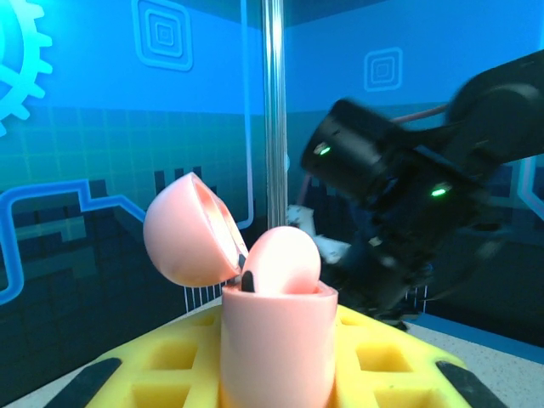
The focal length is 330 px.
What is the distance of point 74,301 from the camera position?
1.670 ft

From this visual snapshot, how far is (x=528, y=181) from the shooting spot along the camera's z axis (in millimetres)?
521

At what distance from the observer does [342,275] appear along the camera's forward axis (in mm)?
260

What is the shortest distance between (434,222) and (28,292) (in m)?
0.524

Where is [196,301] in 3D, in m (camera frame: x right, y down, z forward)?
(-0.159, 0.207, 0.698)

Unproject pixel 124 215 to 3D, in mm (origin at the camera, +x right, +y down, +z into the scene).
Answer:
(-251, 20, 561)

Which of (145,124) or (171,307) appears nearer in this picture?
(145,124)

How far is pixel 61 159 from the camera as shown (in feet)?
1.573

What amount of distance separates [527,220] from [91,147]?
27.72 inches

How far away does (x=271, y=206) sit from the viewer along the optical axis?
0.837m

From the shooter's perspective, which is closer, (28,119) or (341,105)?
(341,105)

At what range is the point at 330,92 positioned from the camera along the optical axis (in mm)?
717

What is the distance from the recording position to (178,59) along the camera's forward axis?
610mm

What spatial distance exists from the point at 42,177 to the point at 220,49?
0.417 m

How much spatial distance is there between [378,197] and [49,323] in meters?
0.505

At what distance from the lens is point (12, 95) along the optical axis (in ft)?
1.407

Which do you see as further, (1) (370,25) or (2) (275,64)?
(2) (275,64)
